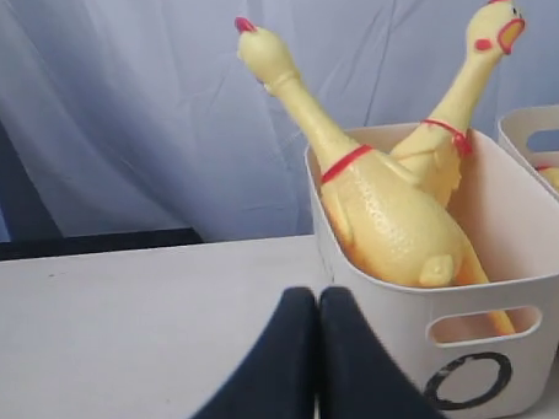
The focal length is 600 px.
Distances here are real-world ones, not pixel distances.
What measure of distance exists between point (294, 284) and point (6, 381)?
0.860 feet

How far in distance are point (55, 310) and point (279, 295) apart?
0.695 ft

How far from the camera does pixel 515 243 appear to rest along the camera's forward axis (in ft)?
1.686

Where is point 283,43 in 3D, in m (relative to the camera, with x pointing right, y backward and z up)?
(0.003, -0.490, 0.136)

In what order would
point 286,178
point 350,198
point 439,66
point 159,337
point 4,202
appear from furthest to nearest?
point 4,202 → point 286,178 → point 439,66 → point 159,337 → point 350,198

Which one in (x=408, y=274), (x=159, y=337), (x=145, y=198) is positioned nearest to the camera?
(x=408, y=274)

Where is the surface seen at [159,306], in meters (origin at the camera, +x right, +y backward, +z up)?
(-0.115, -0.596, -0.092)

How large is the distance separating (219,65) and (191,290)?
28.3 centimetres

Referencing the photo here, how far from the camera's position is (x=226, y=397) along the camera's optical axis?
80 millimetres

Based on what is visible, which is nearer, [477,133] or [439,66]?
[477,133]

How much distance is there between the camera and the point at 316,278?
0.620 m

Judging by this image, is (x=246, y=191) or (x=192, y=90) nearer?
(x=192, y=90)

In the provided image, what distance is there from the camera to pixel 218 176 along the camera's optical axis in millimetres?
838

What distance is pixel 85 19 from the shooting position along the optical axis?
72.5 centimetres

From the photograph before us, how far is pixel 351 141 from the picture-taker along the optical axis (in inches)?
18.67

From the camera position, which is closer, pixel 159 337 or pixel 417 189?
pixel 417 189

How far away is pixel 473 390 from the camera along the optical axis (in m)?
0.437

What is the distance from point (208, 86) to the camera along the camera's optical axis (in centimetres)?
75.3

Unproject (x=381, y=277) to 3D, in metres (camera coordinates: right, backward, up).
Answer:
(0.074, -0.439, -0.049)

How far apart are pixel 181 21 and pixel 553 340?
0.518 m

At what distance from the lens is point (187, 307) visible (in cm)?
59.3

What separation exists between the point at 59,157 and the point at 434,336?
0.679 meters

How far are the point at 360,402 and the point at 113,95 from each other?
2.518ft
